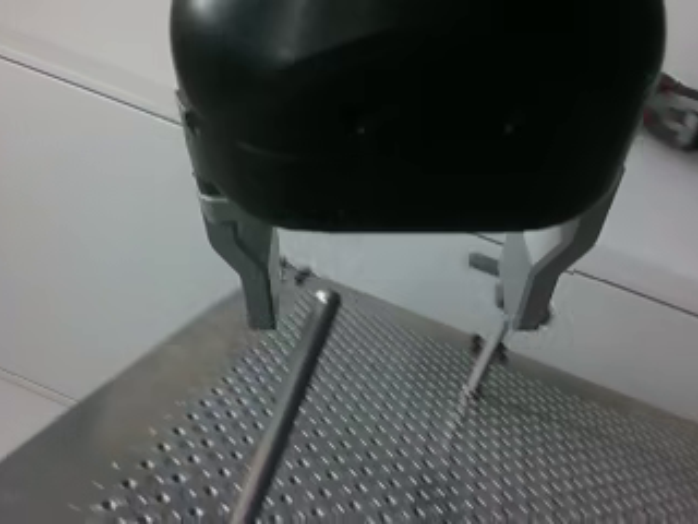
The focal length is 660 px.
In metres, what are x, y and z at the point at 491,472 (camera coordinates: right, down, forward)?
(0.107, 0.157, 0.491)

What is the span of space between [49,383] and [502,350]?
1091 millimetres

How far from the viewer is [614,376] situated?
3.891ft

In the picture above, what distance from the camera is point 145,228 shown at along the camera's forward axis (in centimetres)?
130.5

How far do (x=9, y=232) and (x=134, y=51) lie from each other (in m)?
0.482

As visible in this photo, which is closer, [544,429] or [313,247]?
[544,429]

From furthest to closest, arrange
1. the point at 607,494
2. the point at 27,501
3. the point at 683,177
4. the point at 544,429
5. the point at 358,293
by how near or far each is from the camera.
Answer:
the point at 683,177 → the point at 358,293 → the point at 544,429 → the point at 607,494 → the point at 27,501

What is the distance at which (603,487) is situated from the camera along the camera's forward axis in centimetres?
52.8

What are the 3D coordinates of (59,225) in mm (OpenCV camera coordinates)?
(-584, -72, 1343)

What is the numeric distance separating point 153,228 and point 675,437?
38.67 inches

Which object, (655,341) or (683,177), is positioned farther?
(683,177)

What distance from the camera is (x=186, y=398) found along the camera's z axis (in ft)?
1.478

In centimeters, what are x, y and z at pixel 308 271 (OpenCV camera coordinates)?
(-4.7, 1.2, 77.2)

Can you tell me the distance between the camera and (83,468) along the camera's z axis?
356mm

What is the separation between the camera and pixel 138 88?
132.1 cm

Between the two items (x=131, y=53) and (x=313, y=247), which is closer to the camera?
(x=313, y=247)

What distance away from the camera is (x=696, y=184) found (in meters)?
1.254

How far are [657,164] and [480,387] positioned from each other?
85.6 centimetres

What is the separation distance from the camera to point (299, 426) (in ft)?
1.524

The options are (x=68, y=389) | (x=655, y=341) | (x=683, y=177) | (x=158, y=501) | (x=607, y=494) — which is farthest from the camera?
(x=68, y=389)

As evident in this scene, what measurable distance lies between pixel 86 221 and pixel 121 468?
3.477 feet

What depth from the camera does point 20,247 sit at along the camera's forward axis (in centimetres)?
137.4

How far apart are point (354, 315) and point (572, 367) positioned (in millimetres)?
655
